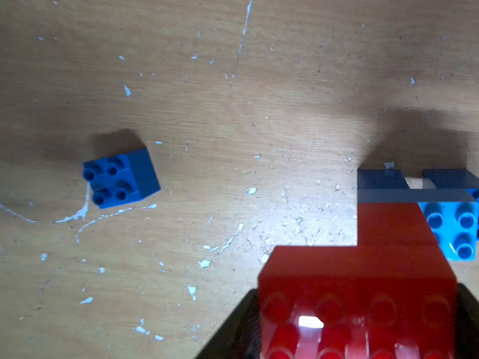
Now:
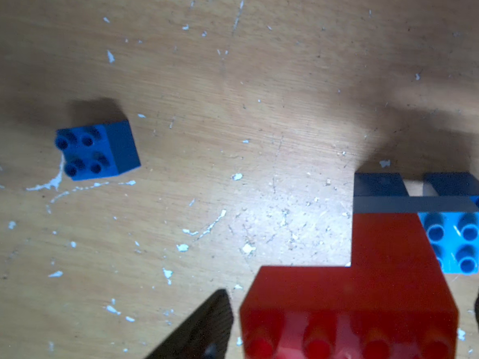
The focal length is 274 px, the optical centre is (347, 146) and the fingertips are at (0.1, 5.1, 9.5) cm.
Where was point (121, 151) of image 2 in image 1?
[142, 177]
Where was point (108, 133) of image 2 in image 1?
[130, 161]
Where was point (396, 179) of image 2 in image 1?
[396, 175]
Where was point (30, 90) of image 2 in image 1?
[55, 129]
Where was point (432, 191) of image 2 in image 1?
[430, 185]
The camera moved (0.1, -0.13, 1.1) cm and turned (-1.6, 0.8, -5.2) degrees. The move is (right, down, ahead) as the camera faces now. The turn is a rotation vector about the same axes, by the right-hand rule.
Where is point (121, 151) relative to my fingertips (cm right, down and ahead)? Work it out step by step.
Match in image 1: (142, 177)
Lens distortion: small
Corrected for the turn = (142, 177) rotated by (1.6, -0.8, 5.2) degrees = (135, 151)
Parallax in x = 135 - 121 = 14 px
Pixels from centre = 135 - 347 = -212 px
Depth = (focal length · move right - pixels from centre · move ahead) / parallax = (274 · 0.1 - (-212) · 1.1) / 14 = (27.4 - (-233.2)) / 14 = 260.6 / 14 = 18.6 cm
Right of the camera = (x - centre x) · depth / focal length = (121 - 347) · 18.6 / 274 = -15.3 cm
Down from the camera = (y - centre y) · depth / focal length = (151 - 146) · 18.6 / 274 = 0.3 cm
Offset = (right, down, depth) - fingertips = (-15.3, 0.3, 18.6) - (0.1, 5.1, 9.5) = (-15.4, -4.8, 9.1) cm
Between the fingers? no
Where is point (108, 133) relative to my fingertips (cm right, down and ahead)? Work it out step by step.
Match in image 1: (130, 161)
Lens distortion: small
Corrected for the turn = (130, 161) rotated by (1.6, -0.8, 5.2) degrees = (124, 133)
Parallax in x = 124 - 108 = 16 px
Pixels from centre = 124 - 347 = -223 px
Depth = (focal length · move right - pixels from centre · move ahead) / parallax = (274 · 0.1 - (-223) · 1.1) / 16 = (27.4 - (-245.3)) / 16 = 272.7 / 16 = 17.0 cm
Right of the camera = (x - centre x) · depth / focal length = (108 - 347) · 17.0 / 274 = -14.8 cm
Down from the camera = (y - centre y) · depth / focal length = (133 - 146) · 17.0 / 274 = -0.8 cm
Offset = (right, down, depth) - fingertips = (-14.8, -0.8, 17.0) - (0.1, 5.1, 9.5) = (-14.9, -5.9, 7.5) cm
Between the fingers? no
